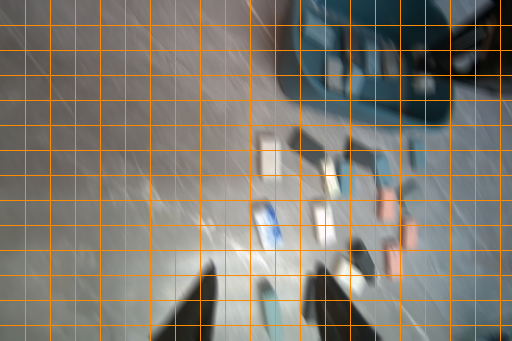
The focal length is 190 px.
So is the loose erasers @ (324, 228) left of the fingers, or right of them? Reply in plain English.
Right, judging by the image.

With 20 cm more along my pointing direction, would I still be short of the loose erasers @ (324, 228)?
No.

